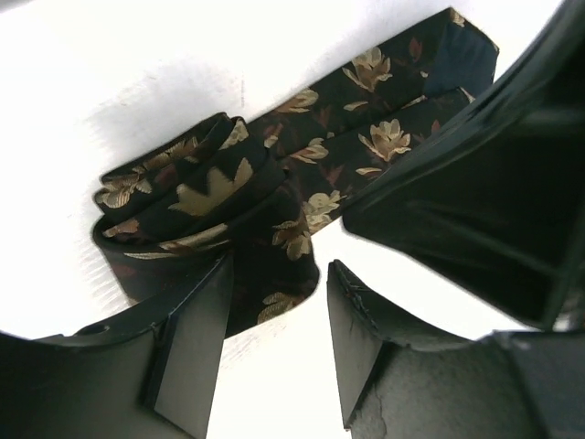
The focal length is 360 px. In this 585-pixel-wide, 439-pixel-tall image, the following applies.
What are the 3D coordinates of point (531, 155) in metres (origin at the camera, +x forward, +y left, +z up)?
(0.084, -0.057, 0.016)

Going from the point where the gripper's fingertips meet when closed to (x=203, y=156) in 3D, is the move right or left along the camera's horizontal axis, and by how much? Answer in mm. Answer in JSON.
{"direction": "left", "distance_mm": 27}

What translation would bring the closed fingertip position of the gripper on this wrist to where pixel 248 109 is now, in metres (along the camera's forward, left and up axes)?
(0.028, 0.016, 0.073)

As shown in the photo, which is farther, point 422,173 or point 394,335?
point 422,173

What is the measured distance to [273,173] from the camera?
13.7 cm

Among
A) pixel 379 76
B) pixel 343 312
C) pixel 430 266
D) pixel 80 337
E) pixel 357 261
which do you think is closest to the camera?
pixel 80 337

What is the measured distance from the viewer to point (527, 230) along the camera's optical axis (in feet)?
0.32

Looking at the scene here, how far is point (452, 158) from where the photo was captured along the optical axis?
99 mm

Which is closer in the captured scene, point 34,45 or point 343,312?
point 343,312

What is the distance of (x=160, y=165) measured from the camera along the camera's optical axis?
0.470ft

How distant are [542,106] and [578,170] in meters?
0.02

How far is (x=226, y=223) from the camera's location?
0.13m

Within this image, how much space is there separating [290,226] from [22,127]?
11.3cm

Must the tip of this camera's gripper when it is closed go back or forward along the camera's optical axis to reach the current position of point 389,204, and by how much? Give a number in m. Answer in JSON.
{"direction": "back", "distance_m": 0.025}

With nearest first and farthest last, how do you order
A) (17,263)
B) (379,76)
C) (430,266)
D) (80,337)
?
(80,337) → (430,266) → (17,263) → (379,76)

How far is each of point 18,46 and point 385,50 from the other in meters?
0.17

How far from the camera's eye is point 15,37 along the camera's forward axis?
0.13 metres

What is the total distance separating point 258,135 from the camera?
178mm

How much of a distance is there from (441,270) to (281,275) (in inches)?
2.44

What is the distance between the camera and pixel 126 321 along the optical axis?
0.262 ft

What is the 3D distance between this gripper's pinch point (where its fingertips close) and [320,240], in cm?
6.5

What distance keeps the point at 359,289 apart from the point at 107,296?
0.12 meters

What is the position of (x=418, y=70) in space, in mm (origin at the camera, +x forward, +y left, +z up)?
(207, -74, 88)

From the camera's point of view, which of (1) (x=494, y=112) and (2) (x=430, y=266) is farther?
(2) (x=430, y=266)

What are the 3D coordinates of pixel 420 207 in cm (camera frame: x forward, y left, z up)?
(11.7, -4.2, 0.5)

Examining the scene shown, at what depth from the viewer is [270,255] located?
0.14 m

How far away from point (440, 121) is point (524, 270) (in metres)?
0.13
